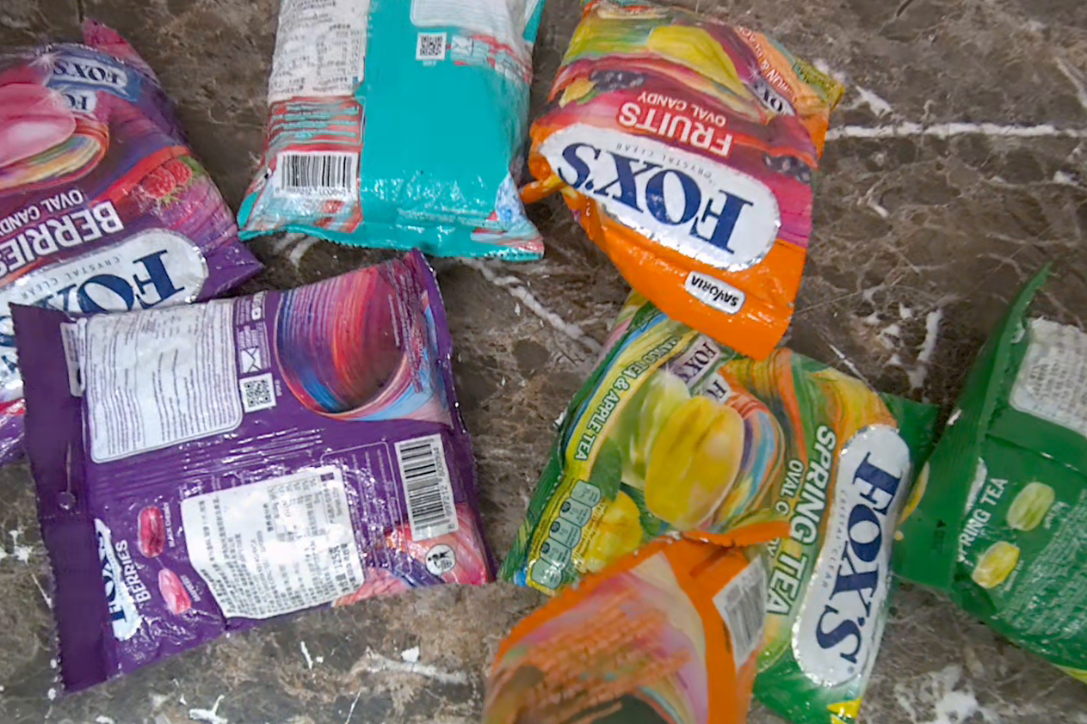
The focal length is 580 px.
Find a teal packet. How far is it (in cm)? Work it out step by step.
Position in the image: (416, 0)
Opposite edges: (271, 74), (528, 90)
Apparent size = sqrt((528 - 271)**2 + (90 - 74)**2) = 257 px
Actual size ~ 11.2 cm
Distance = focal length * actual size / apparent size = 580 * 11.2 / 257 = 25.3 cm
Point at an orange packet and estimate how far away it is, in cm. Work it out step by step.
Position in the image: (679, 133)
Opposite edges: (550, 105), (810, 219)
Apparent size = sqrt((810 - 550)**2 + (219 - 105)**2) = 284 px
Actual size ~ 11.1 cm
Distance = focal length * actual size / apparent size = 580 * 11.1 / 284 = 22.7 cm
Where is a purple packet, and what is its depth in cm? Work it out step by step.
Position in the image: (255, 469)
Opposite edges: (227, 300), (277, 616)
Apparent size = sqrt((277 - 227)**2 + (616 - 300)**2) = 320 px
Actual size ~ 11.5 cm
Distance = focal length * actual size / apparent size = 580 * 11.5 / 320 = 20.8 cm
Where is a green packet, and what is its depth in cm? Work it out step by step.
Position in the image: (713, 444)
Opposite edges: (554, 449), (889, 582)
Apparent size = sqrt((889 - 554)**2 + (582 - 449)**2) = 360 px
Actual size ~ 13.8 cm
Distance = focal length * actual size / apparent size = 580 * 13.8 / 360 = 22.2 cm
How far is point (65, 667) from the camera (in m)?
0.206
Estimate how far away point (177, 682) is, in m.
0.231
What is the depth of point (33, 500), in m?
0.243
